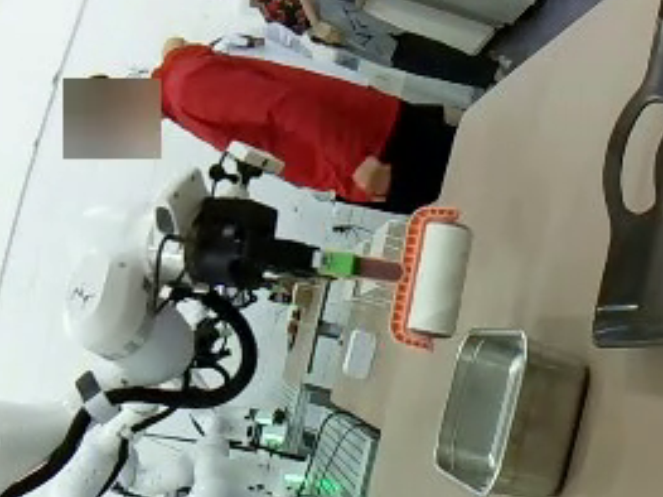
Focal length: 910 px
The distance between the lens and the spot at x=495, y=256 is 987 mm.
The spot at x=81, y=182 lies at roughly 4945 mm from the camera.
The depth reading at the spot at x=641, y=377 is 571 mm.
